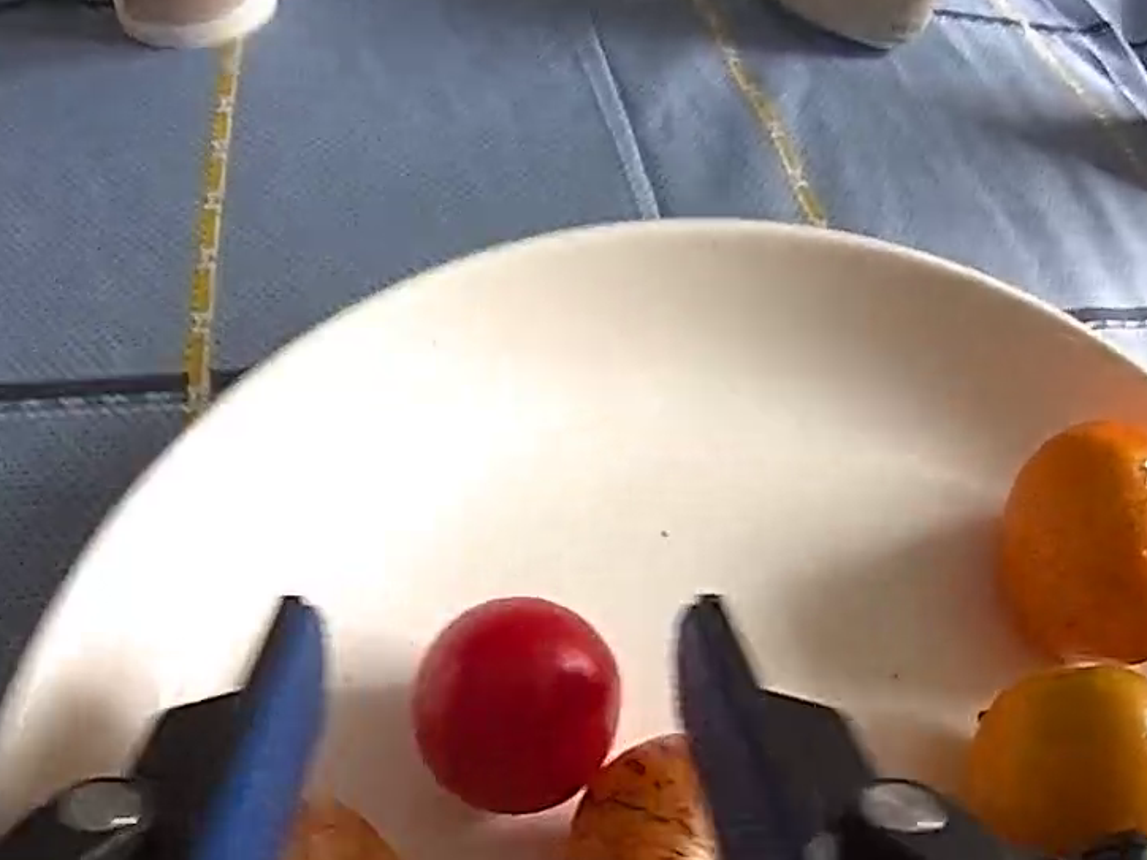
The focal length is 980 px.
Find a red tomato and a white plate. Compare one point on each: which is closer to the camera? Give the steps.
Red tomato: pixel (515, 686), depth: about 12.4 cm
White plate: pixel (621, 422), depth: about 18.1 cm
Depths: 12.4 < 18.1
Answer: red tomato
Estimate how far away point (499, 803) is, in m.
0.128
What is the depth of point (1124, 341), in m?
0.236
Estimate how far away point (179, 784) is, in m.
0.080
